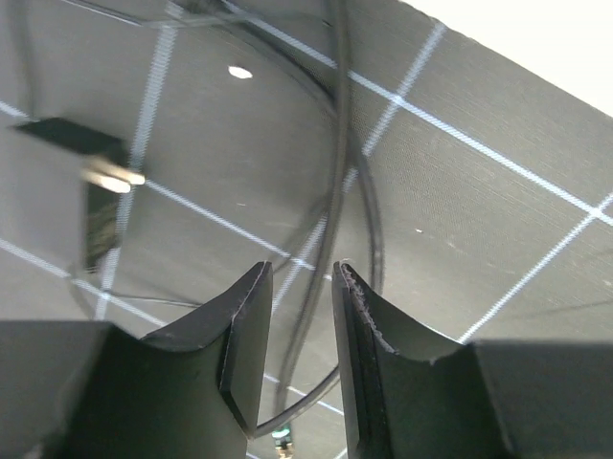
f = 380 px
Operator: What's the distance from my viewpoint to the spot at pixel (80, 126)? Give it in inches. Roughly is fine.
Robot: 8 in
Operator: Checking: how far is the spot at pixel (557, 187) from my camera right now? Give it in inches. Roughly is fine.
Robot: 7 in
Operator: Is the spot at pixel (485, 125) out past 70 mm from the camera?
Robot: yes
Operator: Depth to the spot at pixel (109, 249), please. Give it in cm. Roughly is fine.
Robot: 24 cm
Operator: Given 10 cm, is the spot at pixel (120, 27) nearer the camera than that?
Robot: no
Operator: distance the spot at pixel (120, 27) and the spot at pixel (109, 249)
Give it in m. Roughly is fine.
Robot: 0.13 m
